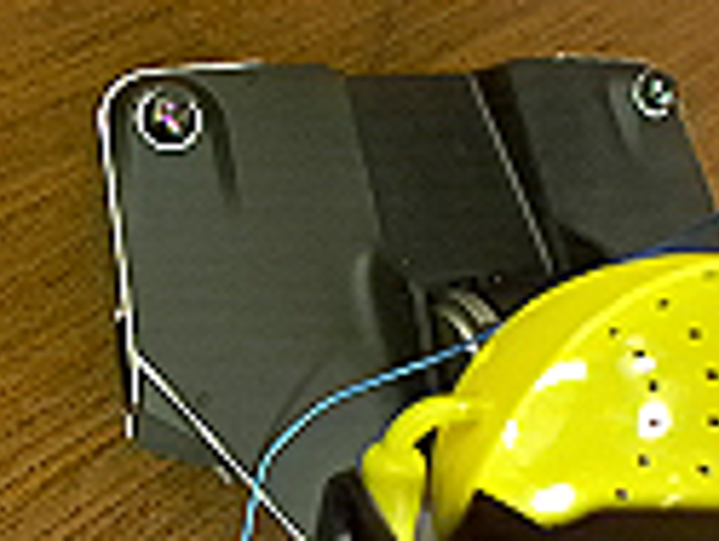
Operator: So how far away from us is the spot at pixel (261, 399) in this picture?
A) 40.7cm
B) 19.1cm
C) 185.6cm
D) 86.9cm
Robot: A)
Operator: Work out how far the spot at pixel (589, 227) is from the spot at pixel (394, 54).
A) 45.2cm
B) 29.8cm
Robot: A)
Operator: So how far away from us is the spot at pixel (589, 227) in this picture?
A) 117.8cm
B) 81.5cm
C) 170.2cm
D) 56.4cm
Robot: D)
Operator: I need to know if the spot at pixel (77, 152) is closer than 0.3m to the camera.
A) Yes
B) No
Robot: B)
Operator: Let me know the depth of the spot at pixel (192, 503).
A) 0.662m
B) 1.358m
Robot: A)
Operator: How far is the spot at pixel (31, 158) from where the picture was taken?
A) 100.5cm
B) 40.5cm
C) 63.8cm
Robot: C)
